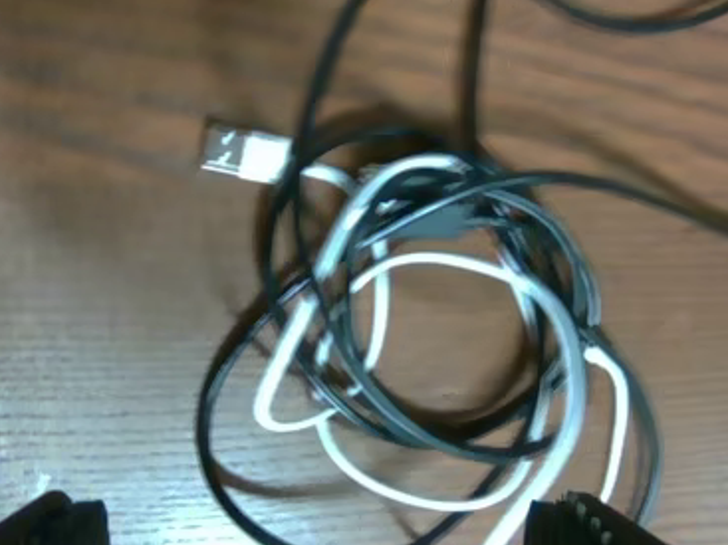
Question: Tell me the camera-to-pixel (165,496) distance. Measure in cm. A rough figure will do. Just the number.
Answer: 21

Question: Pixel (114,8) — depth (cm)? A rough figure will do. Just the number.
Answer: 19

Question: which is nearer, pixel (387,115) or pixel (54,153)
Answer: pixel (54,153)

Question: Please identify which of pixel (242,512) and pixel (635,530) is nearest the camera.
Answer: pixel (635,530)

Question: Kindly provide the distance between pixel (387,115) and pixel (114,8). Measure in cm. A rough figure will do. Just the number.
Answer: 9

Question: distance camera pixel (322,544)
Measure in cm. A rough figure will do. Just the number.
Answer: 24

